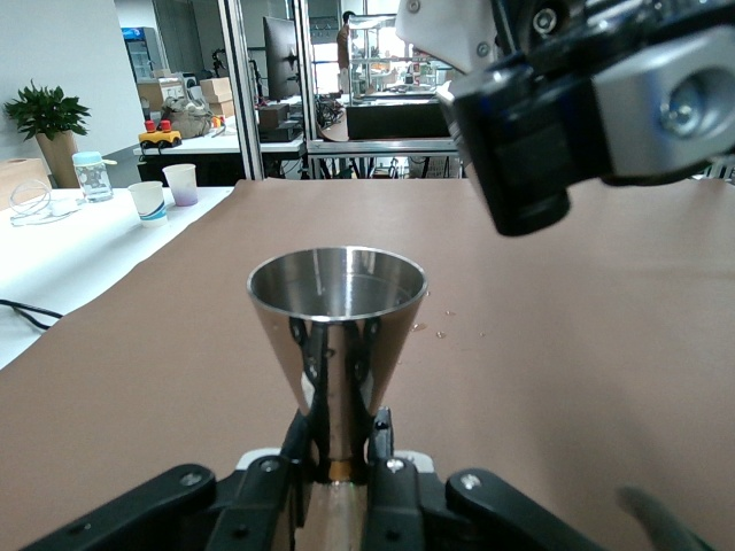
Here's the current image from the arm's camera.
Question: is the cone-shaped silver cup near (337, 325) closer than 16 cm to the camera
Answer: Yes.

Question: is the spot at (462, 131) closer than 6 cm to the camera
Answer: No.

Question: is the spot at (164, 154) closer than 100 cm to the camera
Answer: No.

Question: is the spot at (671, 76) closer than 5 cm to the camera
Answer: No.

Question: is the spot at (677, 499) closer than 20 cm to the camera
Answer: No.

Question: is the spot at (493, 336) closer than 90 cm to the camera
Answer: Yes.

